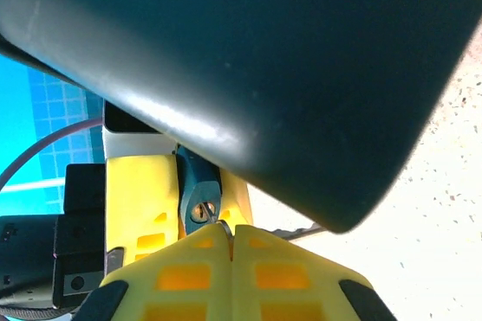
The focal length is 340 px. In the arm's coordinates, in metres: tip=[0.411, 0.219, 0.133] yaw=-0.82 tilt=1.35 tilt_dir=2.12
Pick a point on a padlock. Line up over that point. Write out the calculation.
Padlock: at (198, 195)
Spot straight below the gripper: right of the image
Offset right in the image ≈ -0.020 m
Offset up in the image ≈ 0.005 m
Image right, in the arm's axes = (cos(yaw), sin(yaw)) = (cos(-0.82), sin(-0.82)) = (0.682, -0.731)
Image up, in the arm's axes = (-sin(yaw), cos(yaw)) = (0.731, 0.682)
Move = offset right × image right + offset up × image up = -0.020 × (0.682, -0.731) + 0.005 × (0.731, 0.682) = (-0.010, 0.018) m
Goal = tip + move = (0.411, 0.219) + (-0.010, 0.018) = (0.401, 0.237) m
Distance to move = √((-0.010)² + 0.018²) = 0.021 m
Lined up before moving (within 0.02 m)? 0.021 ≥ 0.02, so no
